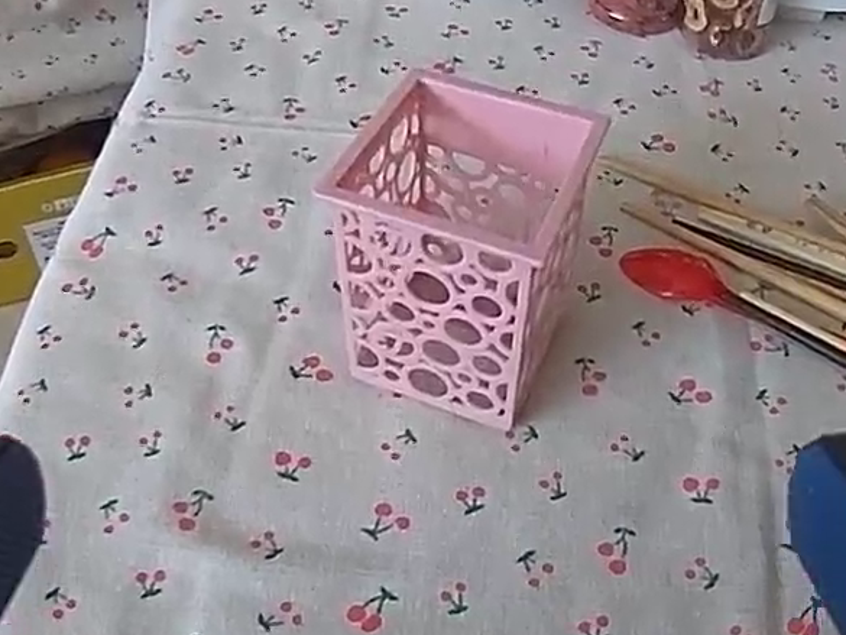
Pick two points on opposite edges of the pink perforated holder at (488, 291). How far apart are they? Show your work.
Physical size ≈ 11.9 cm
Edges: (403, 395), (483, 87)
Size in pixels = √((483 - 403)² + (395 - 87)²) = 318 px
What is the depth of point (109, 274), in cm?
38.3
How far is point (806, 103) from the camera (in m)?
0.475
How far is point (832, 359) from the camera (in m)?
0.345
